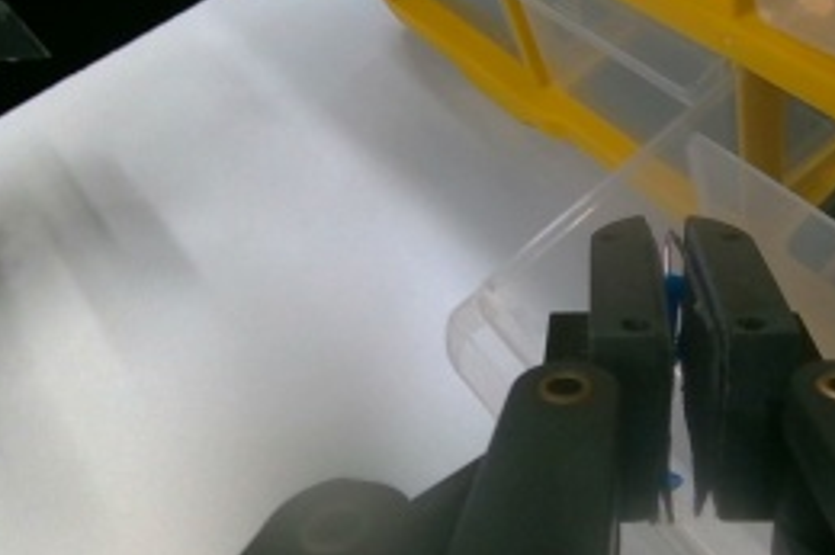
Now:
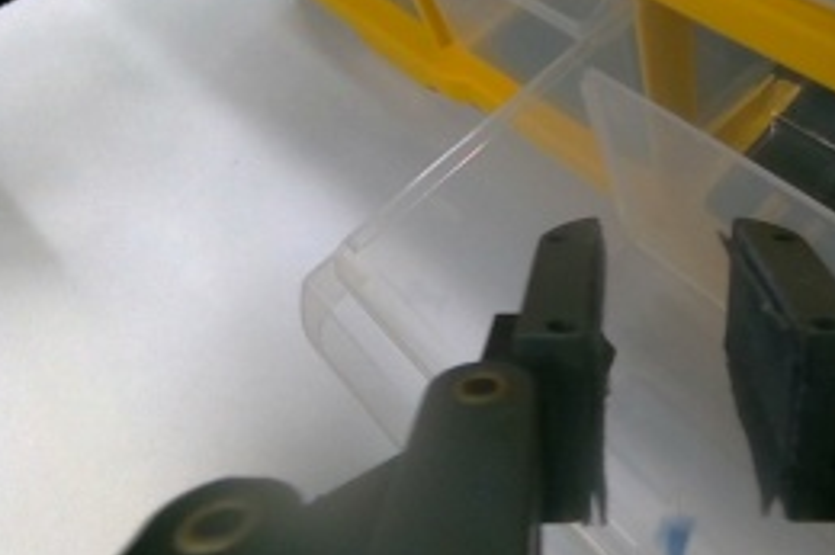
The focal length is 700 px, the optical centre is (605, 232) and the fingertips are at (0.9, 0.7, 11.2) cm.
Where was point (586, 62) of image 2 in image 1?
[693, 128]
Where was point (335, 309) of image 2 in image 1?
[474, 337]
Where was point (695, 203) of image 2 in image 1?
[777, 248]
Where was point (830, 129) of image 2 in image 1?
out of view
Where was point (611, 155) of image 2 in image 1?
[706, 203]
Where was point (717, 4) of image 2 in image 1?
[814, 83]
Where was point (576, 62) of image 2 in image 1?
[685, 128]
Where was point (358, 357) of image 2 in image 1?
[494, 380]
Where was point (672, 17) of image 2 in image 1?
[769, 88]
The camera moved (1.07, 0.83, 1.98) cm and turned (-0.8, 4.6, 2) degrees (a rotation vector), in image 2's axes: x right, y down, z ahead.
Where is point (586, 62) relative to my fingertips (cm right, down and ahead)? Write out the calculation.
Match in image 1: (693, 128)
Lens distortion: small
With the camera's turn undone = (693, 128) rotated by (0.8, -4.6, -2) degrees = (633, 117)
Disparity in y = 117 − 62 = 55 px
Pixels from centre = 117 − 232 = -115 px
Depth = (focal length × move down − pixels from centre × move ahead) / disparity = (700 × 0.83 − (-115) × 1.98) / 55 = (581 − (-227.7)) / 55 = 808.7 / 55 = 14.7 cm
Right of the camera = (x − centre x) × depth / focal length = (586 − 605) × 14.7 / 700 = -0.4 cm
Down from the camera = (y − centre y) × depth / focal length = (62 − 232) × 14.7 / 700 = -3.6 cm
Offset = (right, down, depth) − fingertips = (-0.4, -3.6, 14.7) − (0.9, 0.7, 11.2) = (-1.3, -4.3, 3.5) cm
Is that point where the fingertips would close? no
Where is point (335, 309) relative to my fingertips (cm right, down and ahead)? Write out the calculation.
Match in image 1: (474, 337)
Lens distortion: small
With the camera's turn undone = (474, 337) rotated by (0.8, -4.6, -2) degrees = (419, 334)
Disparity in x = 419 − 335 = 84 px
Pixels from centre = 419 − 605 = -186 px
Depth = (focal length × move right − pixels from centre × move ahead) / disparity = (700 × 1.07 − (-186) × 1.98) / 84 = (749 − (-368.28)) / 84 = 1117.28 / 84 = 13.3 cm
Right of the camera = (x − centre x) × depth / focal length = (335 − 605) × 13.3 / 700 = -5.1 cm
Down from the camera = (y − centre y) × depth / focal length = (309 − 232) × 13.3 / 700 = 1.5 cm
Offset = (right, down, depth) − fingertips = (-5.1, 1.5, 13.3) − (0.9, 0.7, 11.2) = (-6.0, 0.8, 2.1) cm
Is that point where the fingertips would close? no
